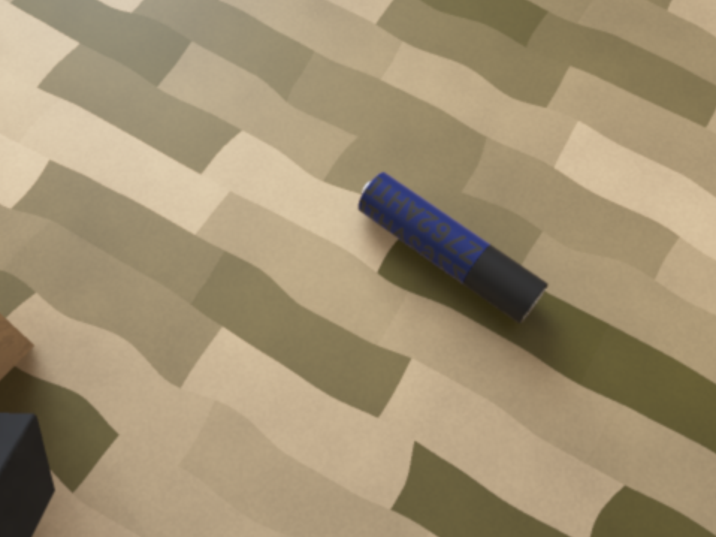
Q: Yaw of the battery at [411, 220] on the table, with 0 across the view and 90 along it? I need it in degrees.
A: 38
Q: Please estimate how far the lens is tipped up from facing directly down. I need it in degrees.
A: 24
